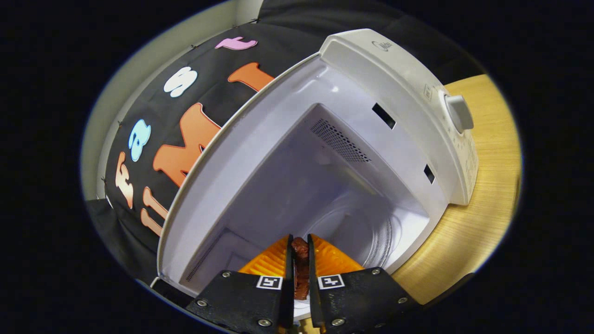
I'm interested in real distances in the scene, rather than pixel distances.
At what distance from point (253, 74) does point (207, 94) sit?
217 mm

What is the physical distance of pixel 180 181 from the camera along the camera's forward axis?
1.470 feet

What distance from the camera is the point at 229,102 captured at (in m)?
0.47

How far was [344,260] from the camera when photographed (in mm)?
85

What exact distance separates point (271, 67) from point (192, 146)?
0.50 metres

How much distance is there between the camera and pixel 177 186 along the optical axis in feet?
1.47

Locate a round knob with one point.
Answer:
(459, 113)

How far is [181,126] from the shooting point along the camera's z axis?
0.44 metres

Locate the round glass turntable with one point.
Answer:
(371, 232)

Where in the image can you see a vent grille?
[341,141]

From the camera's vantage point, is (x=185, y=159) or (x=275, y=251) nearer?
(x=275, y=251)

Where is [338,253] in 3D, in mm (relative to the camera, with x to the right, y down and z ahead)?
(32, 73, 96)

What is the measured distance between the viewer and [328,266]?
0.08 meters

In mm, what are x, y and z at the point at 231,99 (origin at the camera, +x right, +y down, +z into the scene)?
(-258, -312, 472)

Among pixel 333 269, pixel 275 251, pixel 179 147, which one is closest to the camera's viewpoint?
pixel 333 269

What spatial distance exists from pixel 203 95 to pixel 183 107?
0.353 feet

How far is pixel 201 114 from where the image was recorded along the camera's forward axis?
1.490ft

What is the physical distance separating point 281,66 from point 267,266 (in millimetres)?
726

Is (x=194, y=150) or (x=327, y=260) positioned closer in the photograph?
(x=327, y=260)

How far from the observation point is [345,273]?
62mm
